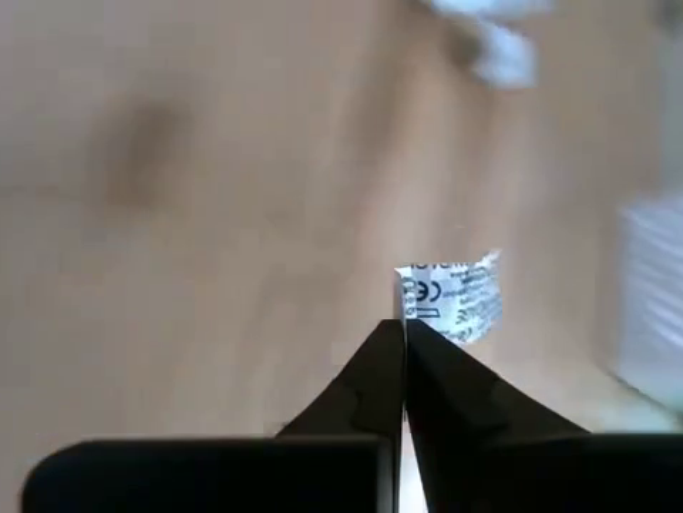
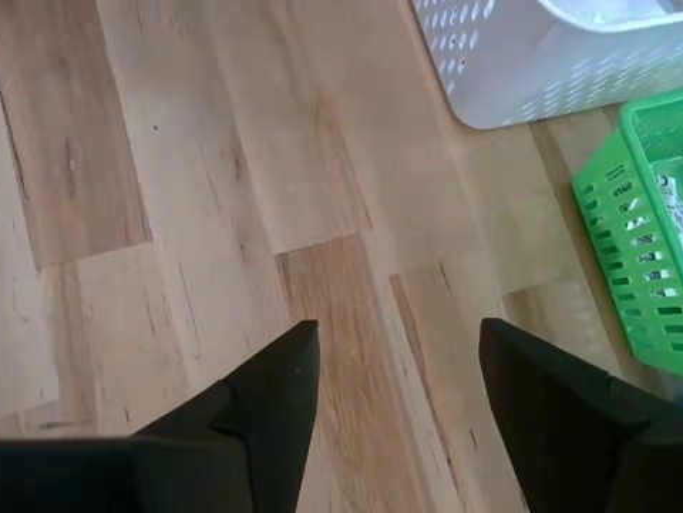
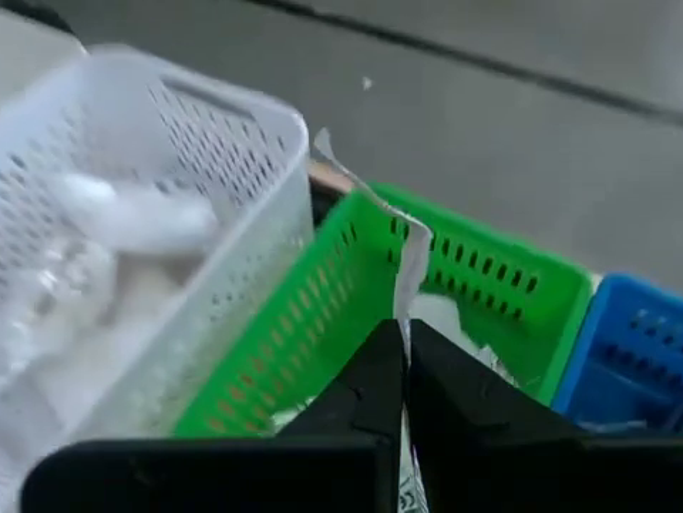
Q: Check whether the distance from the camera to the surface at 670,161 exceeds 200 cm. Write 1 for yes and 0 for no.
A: 0
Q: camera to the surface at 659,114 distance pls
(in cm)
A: 129.3
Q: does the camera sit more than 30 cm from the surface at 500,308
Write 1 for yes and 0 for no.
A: 0
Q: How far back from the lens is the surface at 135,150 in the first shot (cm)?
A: 12.5
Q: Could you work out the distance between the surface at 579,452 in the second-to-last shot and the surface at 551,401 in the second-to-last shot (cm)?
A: 0.9
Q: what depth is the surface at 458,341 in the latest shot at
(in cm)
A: 19.8
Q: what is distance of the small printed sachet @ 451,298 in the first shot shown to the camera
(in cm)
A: 11.5
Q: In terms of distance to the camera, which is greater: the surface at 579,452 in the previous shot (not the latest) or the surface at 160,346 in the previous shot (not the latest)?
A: surface at 160,346 in the previous shot (not the latest)
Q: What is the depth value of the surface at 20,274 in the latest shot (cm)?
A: 21.1
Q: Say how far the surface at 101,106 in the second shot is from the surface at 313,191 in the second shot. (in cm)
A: 9.5
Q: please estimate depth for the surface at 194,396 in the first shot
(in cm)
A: 12.8
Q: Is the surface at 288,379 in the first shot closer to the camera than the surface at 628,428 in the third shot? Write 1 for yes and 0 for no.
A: 1
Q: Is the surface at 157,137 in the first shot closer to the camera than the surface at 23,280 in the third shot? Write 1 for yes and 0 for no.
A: 1
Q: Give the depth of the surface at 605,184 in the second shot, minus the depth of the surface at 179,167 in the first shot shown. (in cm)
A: 5.1
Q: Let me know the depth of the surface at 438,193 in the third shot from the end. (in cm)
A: 20.0
